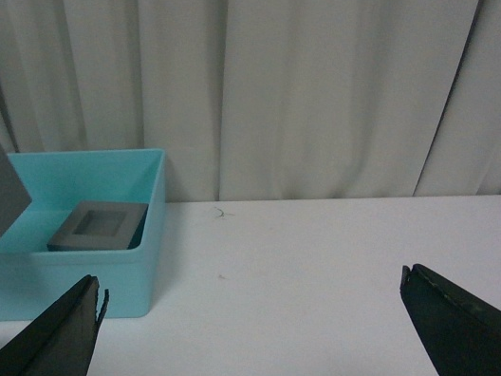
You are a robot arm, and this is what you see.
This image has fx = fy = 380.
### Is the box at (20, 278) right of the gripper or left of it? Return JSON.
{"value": "left"}

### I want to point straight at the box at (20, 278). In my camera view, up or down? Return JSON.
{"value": "down"}

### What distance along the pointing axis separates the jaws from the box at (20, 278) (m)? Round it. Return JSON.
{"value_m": 0.21}

